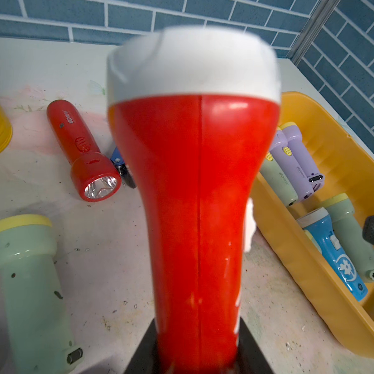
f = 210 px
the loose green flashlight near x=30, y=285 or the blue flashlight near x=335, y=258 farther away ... the blue flashlight
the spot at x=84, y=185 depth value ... 8.6 inches
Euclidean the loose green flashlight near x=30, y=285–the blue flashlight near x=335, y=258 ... 12.6 inches
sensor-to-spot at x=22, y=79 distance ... 12.2 inches
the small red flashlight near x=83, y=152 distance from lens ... 9.1 inches
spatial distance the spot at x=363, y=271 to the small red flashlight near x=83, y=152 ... 14.9 inches
